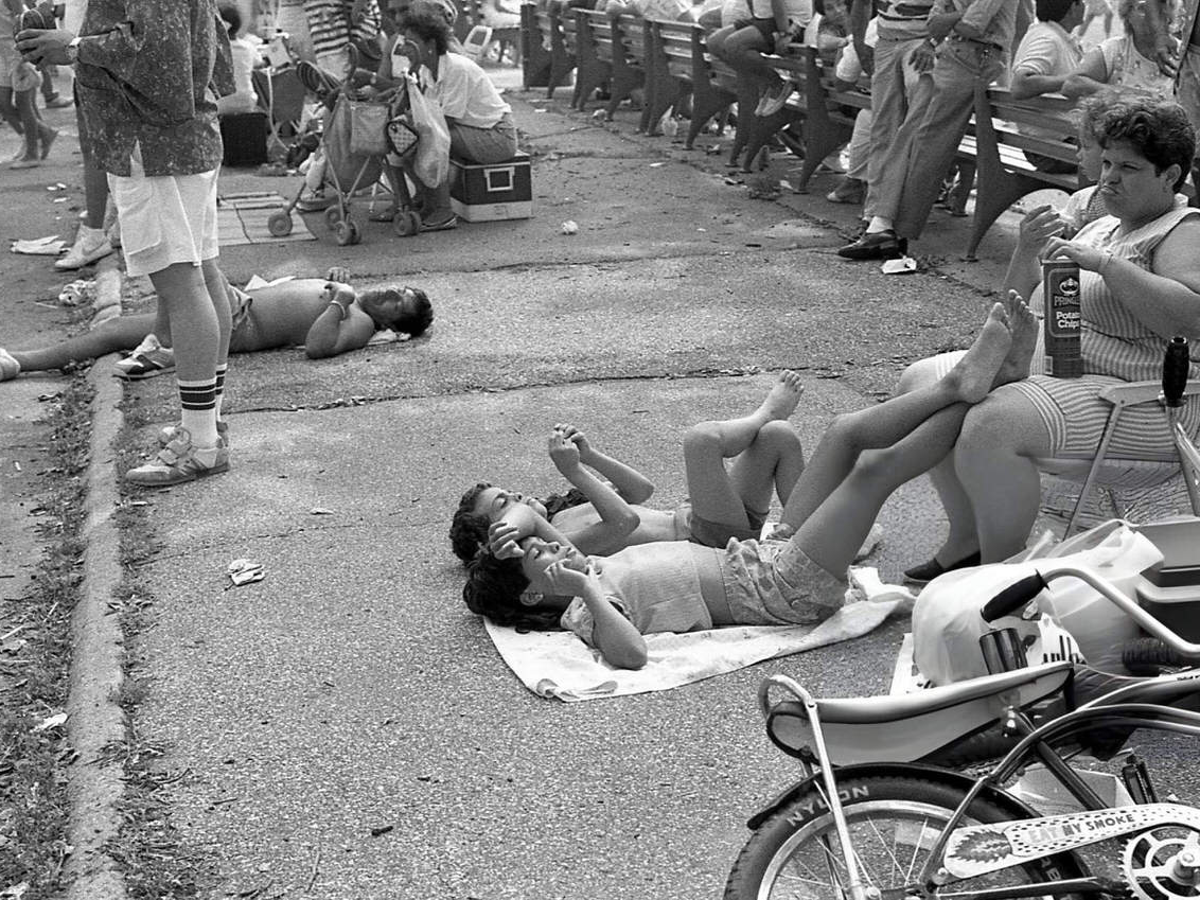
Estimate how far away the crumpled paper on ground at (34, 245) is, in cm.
976.6
